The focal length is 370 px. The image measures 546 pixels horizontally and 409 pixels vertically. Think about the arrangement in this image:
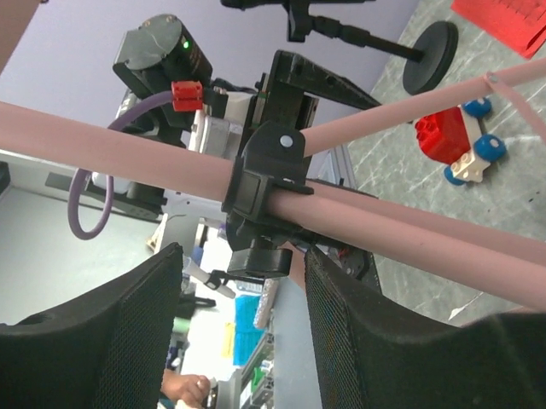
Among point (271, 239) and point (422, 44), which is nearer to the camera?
point (271, 239)

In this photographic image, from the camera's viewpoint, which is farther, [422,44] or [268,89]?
[422,44]

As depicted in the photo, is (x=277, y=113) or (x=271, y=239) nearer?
(x=271, y=239)

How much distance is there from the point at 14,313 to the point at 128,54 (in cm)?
330.8

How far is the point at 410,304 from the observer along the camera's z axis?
0.475m

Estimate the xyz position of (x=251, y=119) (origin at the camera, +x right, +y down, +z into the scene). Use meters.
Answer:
(-0.017, -0.064, 0.279)

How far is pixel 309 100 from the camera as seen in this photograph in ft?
1.112

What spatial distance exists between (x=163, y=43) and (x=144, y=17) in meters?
0.505

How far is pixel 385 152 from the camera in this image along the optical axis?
0.643 metres

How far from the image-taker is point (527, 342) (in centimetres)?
3.3

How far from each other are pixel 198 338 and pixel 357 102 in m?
2.645

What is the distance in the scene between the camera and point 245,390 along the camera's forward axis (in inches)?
45.05

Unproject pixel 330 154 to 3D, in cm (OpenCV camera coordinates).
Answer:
(13.7, -12.0, 89.8)

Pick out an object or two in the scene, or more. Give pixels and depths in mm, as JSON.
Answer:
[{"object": "black collar", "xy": [264, 183], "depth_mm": 138}]

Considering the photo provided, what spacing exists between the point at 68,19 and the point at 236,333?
67.26 inches

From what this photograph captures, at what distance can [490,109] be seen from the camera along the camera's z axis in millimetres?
418

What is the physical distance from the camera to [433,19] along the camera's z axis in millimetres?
588

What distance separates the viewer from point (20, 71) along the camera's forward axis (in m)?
0.776
